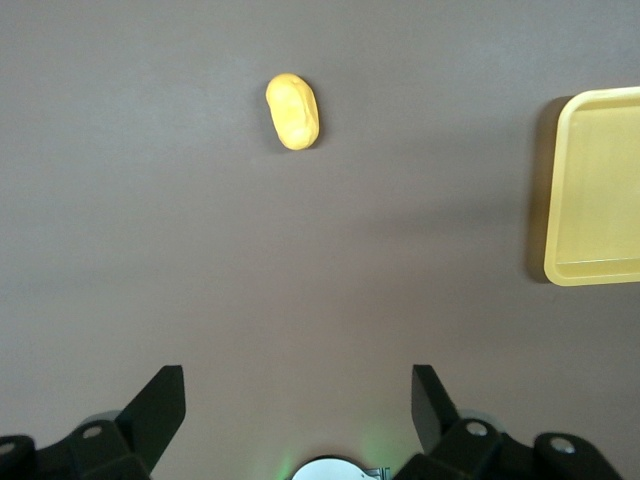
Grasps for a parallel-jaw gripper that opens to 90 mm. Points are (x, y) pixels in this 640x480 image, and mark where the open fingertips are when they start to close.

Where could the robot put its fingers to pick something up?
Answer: [[267, 121], [324, 102]]

